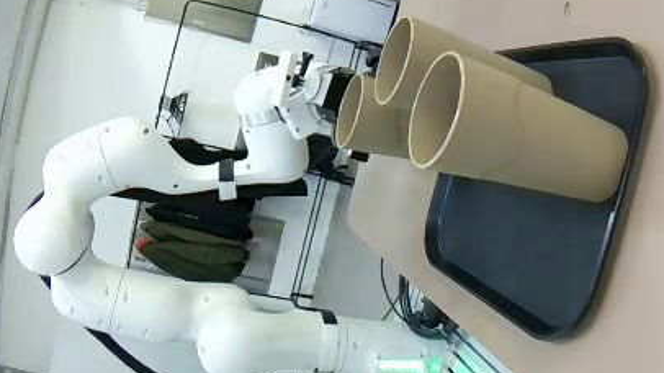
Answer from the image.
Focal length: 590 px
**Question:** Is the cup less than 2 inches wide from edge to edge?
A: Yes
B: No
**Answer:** B: No

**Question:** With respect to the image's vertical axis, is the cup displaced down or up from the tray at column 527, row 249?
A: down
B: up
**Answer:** B: up

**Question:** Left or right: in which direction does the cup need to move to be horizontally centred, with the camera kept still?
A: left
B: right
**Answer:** A: left

